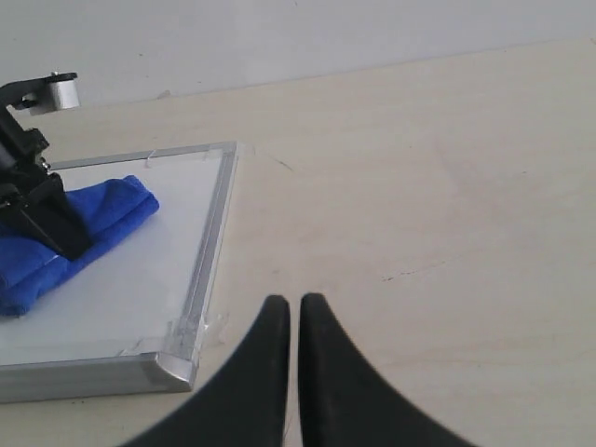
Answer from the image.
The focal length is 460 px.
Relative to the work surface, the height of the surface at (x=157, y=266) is 0.0 centimeters.
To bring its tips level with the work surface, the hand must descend 16.4 centimeters.
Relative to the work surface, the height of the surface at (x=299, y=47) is 4.1 centimeters.
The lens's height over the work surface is 26.2 centimeters.
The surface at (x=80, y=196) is 4.6 centimeters above the work surface.
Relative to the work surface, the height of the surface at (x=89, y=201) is 4.2 centimeters.
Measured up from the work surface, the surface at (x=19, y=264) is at 3.8 centimeters.
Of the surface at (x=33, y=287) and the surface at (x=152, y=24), the surface at (x=152, y=24) is higher.
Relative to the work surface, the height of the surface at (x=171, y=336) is 0.0 centimeters.
